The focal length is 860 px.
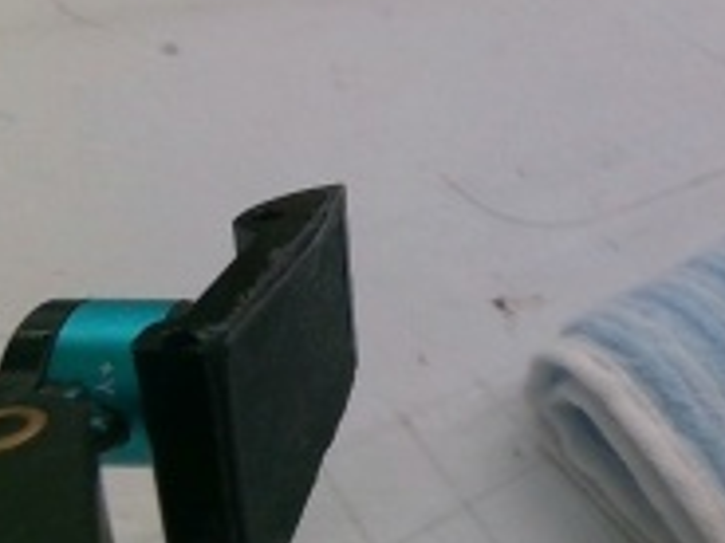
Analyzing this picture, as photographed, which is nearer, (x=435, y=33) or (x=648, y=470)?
(x=648, y=470)

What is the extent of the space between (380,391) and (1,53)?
183 mm

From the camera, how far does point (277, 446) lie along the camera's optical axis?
0.08 m

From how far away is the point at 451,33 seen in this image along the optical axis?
0.32 m

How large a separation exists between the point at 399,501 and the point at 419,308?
0.177ft

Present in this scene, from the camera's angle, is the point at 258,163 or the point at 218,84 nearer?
the point at 258,163

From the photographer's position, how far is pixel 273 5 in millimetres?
332

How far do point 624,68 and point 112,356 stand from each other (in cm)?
27.4

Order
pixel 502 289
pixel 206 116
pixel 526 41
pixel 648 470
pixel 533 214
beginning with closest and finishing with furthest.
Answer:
1. pixel 648 470
2. pixel 502 289
3. pixel 533 214
4. pixel 206 116
5. pixel 526 41

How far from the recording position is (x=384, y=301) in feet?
0.69

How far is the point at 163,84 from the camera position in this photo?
28.4 centimetres

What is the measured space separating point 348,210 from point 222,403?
0.17 metres

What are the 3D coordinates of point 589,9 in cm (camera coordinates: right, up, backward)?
(9.6, 11.3, -35.0)

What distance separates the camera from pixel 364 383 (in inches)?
7.60

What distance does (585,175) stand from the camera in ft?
0.84

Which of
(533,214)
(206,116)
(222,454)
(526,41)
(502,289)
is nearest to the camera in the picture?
(222,454)

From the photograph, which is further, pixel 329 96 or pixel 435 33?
pixel 435 33

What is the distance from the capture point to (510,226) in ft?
0.77

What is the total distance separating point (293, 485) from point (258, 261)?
0.070ft

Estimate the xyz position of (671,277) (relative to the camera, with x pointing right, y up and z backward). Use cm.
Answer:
(7.1, -0.2, -19.0)

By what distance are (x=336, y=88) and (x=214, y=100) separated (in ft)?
0.13

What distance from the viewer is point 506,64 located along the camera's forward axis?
1.006 feet

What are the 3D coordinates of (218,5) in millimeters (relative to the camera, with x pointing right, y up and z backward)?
(-52, 99, -329)
